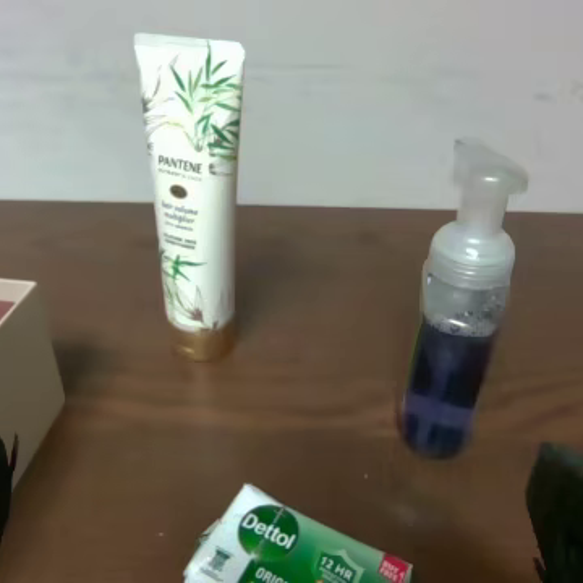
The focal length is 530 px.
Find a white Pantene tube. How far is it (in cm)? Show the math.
Position in the image: (191, 193)
Endpoints: (190, 38), (190, 357)
Apparent size = 357 - 38 = 319 px
True size ≈ 20.7 cm
Depth = focal length · true size / apparent size = 530 · 20.7 / 319 = 34.4 cm
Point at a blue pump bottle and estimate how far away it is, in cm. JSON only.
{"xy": [459, 316], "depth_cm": 25.8}
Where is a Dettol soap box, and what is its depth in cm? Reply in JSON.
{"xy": [297, 548], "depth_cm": 22.6}
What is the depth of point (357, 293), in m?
0.46
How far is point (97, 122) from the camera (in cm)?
56.8
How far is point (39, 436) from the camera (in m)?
0.31
